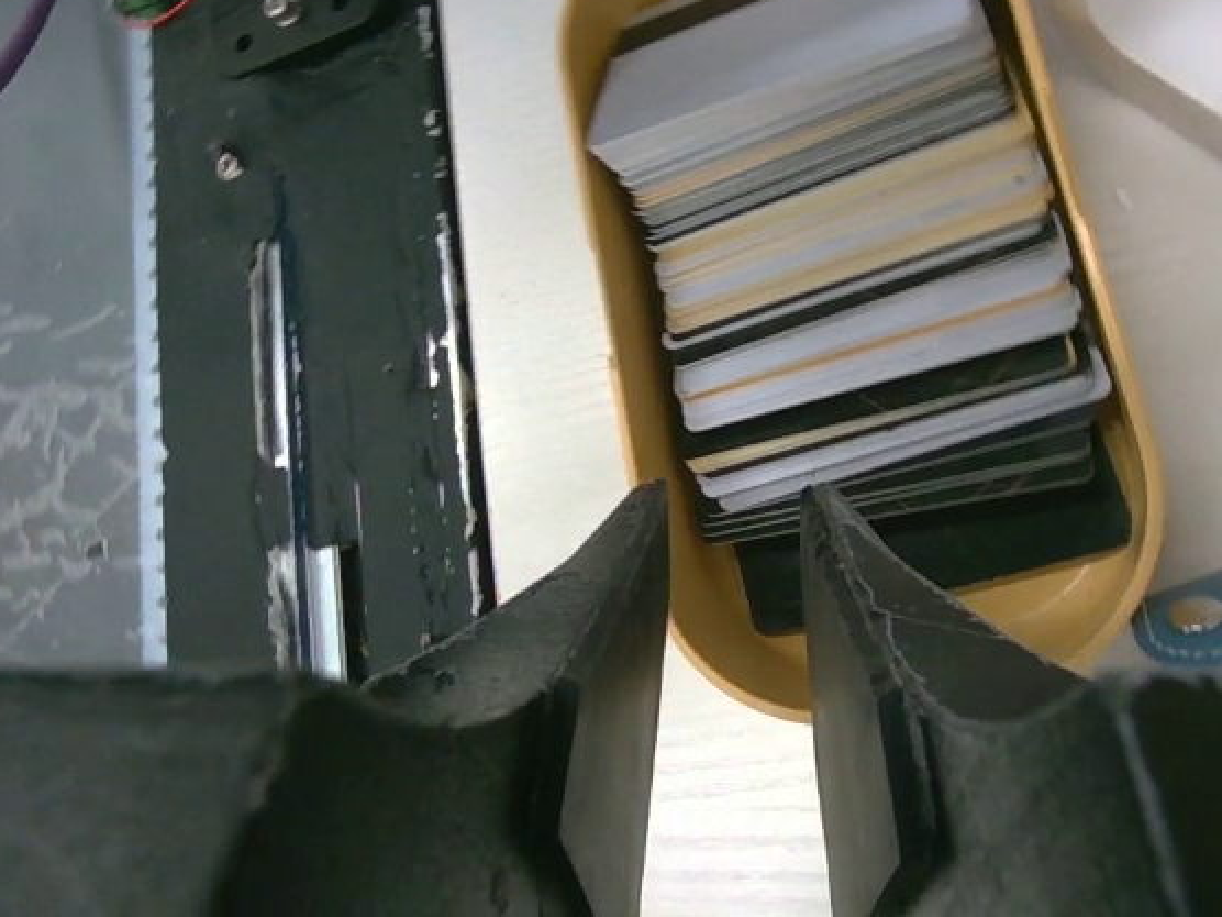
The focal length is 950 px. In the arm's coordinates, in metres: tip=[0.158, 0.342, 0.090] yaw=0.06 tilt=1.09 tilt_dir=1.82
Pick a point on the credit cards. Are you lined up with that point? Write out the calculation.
Credit cards: pixel (849, 236)
Where the gripper would land if lowered straight down: (851, 517)
Offset right in the image: about 0.008 m
Offset up in the image: about 0.058 m
Image right, in the arm's axes = (cos(yaw), sin(yaw)) = (cos(0.06), sin(0.06)) = (0.998, 0.060)
Image up, in the arm's axes = (-sin(yaw), cos(yaw)) = (-0.060, 0.998)
Move = offset right * image right + offset up * image up = 0.008 * (0.998, 0.060) + 0.058 * (-0.060, 0.998) = (0.005, 0.058) m
Goal = tip + move = (0.158, 0.342) + (0.005, 0.058) = (0.163, 0.400) m
Length of the move = sqrt(0.005^2 + 0.058^2) = 0.058 m
Lined up (within 0.02 m)? 0.058 >= 0.02, so no
